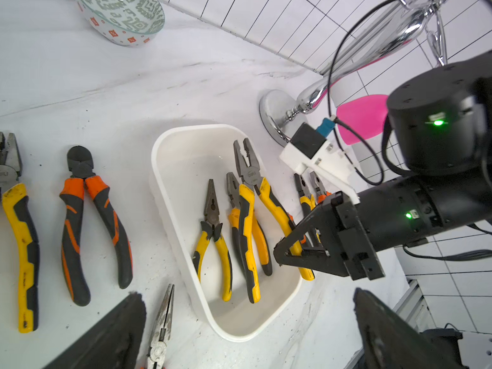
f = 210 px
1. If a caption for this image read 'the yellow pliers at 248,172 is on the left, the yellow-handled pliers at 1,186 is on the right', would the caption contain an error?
yes
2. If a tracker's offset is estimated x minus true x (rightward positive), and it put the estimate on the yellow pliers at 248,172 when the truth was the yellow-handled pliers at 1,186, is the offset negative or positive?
positive
